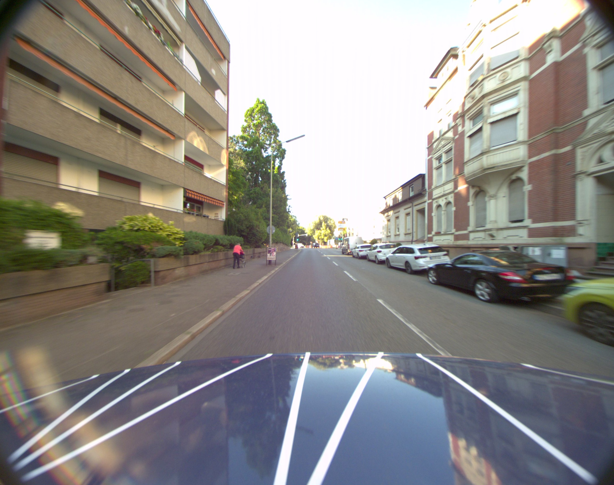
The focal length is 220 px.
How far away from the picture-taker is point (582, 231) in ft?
26.0

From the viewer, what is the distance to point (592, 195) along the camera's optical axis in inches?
307

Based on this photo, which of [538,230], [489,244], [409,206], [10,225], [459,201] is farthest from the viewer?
[409,206]

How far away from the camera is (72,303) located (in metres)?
4.56

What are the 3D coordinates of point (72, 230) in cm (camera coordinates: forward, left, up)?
(501, 548, 34)

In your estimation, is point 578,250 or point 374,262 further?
point 374,262

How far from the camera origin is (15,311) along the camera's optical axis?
3.67 metres

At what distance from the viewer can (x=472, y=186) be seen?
506 inches

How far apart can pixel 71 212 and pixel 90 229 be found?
762mm

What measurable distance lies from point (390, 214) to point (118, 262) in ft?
86.2

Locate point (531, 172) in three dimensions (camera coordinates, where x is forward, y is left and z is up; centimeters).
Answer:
(953, -989, 318)

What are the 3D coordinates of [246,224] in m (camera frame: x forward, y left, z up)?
(17.60, 5.01, 1.67)

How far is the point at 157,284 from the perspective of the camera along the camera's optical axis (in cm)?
709

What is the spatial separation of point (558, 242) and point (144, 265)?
15406mm

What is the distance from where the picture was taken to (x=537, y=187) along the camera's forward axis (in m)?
9.31

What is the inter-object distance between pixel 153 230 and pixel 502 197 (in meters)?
16.1

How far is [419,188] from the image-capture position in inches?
809

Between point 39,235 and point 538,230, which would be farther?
point 538,230

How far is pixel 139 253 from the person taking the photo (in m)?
7.42

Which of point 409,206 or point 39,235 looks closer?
point 39,235

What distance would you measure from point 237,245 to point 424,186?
1752 cm

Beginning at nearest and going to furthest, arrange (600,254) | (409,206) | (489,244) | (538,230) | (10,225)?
(10,225) → (600,254) → (538,230) → (489,244) → (409,206)

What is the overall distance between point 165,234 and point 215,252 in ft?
9.81
